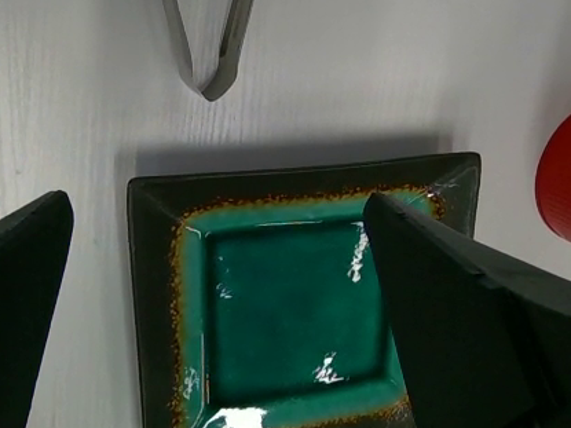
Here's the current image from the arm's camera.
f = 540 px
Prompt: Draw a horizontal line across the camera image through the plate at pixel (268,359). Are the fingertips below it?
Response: no

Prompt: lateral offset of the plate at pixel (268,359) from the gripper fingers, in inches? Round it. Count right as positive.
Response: +1

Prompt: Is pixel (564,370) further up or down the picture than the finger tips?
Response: down

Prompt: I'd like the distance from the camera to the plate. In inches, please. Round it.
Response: 13

